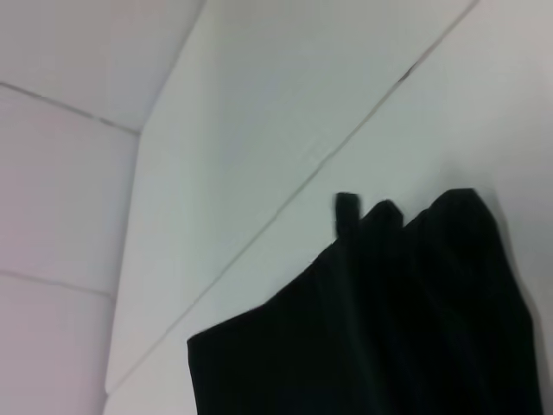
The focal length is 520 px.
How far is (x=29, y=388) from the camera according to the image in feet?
2.616

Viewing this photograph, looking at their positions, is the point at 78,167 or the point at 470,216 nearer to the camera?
the point at 470,216

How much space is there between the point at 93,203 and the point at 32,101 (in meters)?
0.249

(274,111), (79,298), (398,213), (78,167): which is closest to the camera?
(398,213)

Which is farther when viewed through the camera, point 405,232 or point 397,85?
point 397,85

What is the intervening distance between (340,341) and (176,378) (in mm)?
317

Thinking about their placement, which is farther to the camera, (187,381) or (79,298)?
(79,298)

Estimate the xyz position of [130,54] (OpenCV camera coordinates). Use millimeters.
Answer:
(-287, -295, 1006)

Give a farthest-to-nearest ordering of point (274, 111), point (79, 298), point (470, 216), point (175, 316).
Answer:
point (79, 298) > point (175, 316) > point (274, 111) > point (470, 216)

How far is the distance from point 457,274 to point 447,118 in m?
0.099

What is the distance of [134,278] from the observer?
0.876 m

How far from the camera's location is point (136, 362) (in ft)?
2.380

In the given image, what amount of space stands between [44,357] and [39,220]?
0.814 ft

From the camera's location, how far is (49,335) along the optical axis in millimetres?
854

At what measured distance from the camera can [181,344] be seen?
0.591 meters

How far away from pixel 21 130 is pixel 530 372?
102.4cm

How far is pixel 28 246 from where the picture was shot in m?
0.909

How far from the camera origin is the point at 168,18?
0.955 metres

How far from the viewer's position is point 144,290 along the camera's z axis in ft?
2.600

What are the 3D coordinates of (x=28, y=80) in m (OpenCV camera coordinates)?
(-0.492, -0.249, 1.029)

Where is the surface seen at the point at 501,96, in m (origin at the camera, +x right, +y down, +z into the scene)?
(0.113, -0.058, 0.272)

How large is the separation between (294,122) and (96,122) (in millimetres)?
765

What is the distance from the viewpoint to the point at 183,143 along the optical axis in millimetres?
836
